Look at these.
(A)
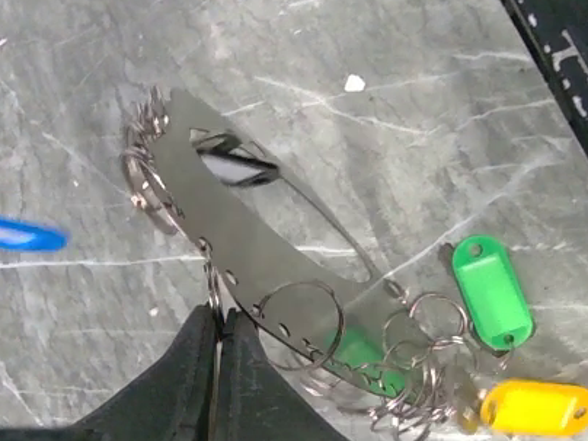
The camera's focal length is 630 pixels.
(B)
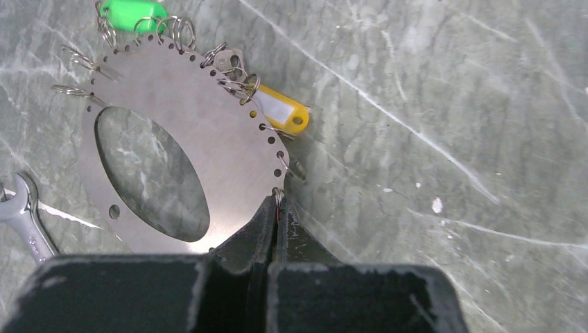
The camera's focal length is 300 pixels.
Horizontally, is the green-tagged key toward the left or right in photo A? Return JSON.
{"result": "right"}

